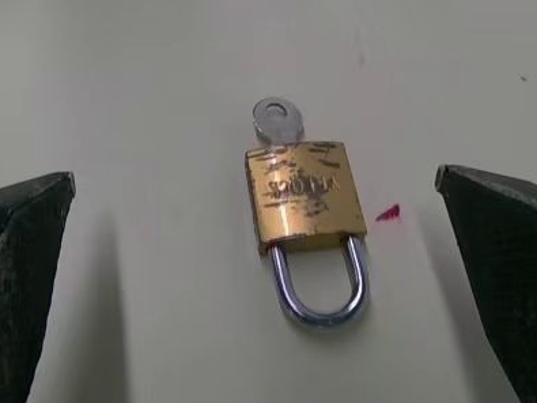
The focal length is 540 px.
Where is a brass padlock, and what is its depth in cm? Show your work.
Pixel: (301, 181)
Edge pixels: (290, 103), (326, 326)
Apparent span = √((326 − 290)² + (326 − 103)²) = 226 px
Physical span ≈ 5.5 cm
Depth = focal length × physical span ÷ apparent span = 540 × 5.5 ÷ 226 = 13.1 cm
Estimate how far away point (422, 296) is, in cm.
11.5
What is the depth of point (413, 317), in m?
0.113
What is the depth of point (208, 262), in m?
0.121
